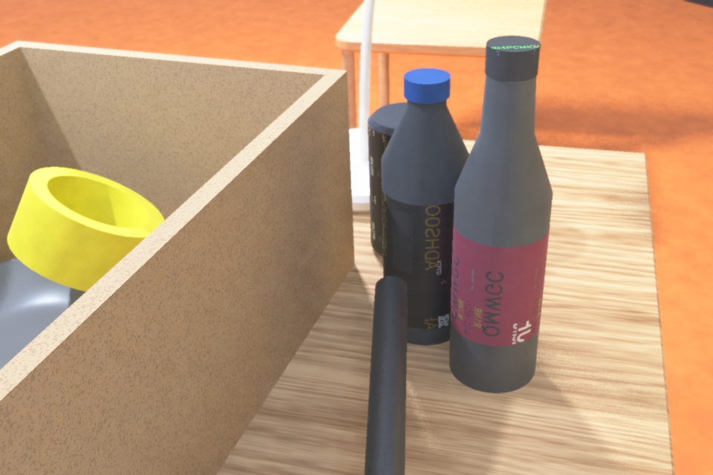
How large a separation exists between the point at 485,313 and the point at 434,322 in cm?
7.3

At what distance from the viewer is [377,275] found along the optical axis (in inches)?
26.96

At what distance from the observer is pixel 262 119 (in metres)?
0.65

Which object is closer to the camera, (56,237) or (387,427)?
(387,427)

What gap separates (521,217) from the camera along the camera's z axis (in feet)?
1.60

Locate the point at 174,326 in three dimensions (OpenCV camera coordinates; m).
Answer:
(-0.094, 0.046, 0.428)

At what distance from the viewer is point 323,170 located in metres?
0.60

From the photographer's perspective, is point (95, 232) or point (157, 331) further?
point (95, 232)

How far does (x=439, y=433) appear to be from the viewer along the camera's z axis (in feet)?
1.73

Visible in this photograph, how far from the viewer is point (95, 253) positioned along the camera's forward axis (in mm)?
568

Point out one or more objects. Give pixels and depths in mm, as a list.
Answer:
- bottle [422,203]: 544 mm

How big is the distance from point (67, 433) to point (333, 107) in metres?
0.32

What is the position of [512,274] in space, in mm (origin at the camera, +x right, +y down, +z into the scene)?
(96, 23, 508)

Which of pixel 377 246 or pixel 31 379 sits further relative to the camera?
pixel 377 246

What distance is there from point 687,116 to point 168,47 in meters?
1.94

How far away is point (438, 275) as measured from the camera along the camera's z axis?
0.57 metres

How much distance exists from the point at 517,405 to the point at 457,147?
0.573 feet

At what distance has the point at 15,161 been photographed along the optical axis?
0.71 meters
